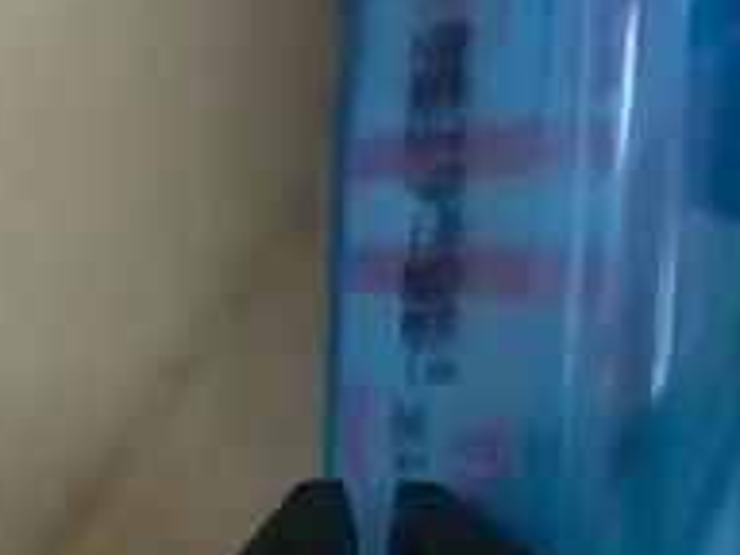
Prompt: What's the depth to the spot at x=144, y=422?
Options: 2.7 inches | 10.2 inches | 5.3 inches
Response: 5.3 inches

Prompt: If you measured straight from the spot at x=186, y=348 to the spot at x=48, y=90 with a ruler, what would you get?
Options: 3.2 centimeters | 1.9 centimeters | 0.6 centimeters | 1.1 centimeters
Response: 3.2 centimeters

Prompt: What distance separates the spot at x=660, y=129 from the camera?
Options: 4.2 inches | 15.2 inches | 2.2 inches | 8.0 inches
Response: 4.2 inches

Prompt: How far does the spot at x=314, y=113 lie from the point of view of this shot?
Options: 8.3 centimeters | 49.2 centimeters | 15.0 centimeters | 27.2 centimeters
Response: 15.0 centimeters

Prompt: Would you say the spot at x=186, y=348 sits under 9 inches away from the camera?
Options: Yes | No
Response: Yes

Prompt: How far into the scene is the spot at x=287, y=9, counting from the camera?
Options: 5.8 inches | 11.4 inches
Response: 5.8 inches

